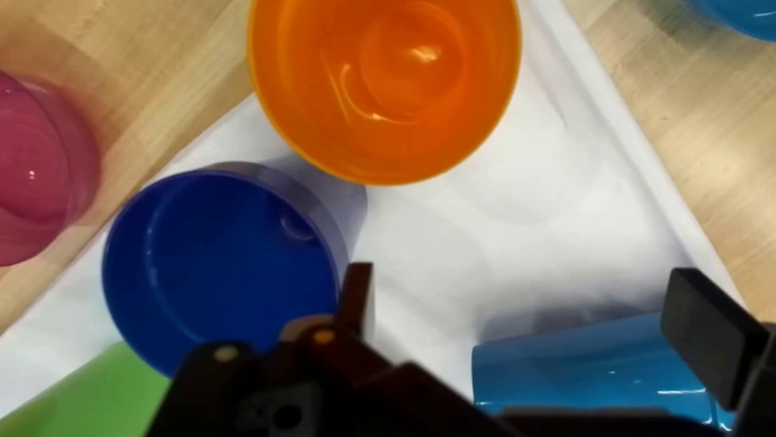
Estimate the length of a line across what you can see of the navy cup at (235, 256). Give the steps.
Physical size ≈ 9.0 cm
Endpoints: (104, 295), (337, 227)
Size in pixels = √((337 − 104)² + (295 − 227)²) = 243 px
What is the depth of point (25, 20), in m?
0.325
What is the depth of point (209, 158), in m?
0.333
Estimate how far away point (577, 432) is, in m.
0.089
